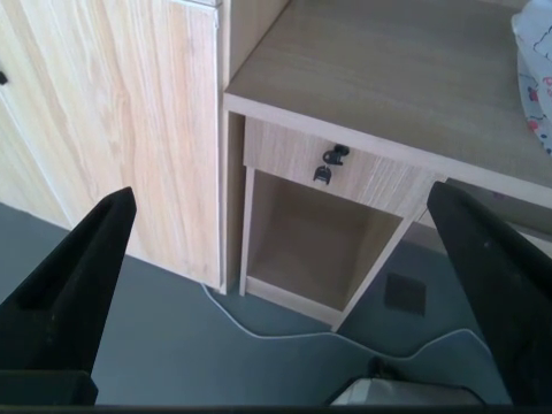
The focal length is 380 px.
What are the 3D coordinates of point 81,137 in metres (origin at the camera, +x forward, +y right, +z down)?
(0.637, -0.341, -0.122)

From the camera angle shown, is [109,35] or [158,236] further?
[158,236]

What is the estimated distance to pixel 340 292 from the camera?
929 millimetres

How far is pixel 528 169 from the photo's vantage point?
48.2cm

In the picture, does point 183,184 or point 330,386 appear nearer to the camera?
point 183,184

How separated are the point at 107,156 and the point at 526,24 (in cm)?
63.7

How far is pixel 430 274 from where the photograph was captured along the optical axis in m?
1.116

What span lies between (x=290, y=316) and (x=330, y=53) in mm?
661

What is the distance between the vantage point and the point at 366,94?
1.745 feet

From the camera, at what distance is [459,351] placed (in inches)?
39.31

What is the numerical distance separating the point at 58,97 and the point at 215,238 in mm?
373

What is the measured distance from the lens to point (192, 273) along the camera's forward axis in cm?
90.7

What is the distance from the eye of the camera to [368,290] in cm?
106.5

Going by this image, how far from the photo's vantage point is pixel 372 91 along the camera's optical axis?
1.769 feet

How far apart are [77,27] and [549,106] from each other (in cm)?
59.5

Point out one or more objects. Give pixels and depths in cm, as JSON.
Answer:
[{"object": "counter", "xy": [360, 69], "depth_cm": 56.8}]

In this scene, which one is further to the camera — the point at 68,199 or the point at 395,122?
the point at 68,199

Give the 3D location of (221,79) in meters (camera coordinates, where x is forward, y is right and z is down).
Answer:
(0.488, -0.072, -0.164)
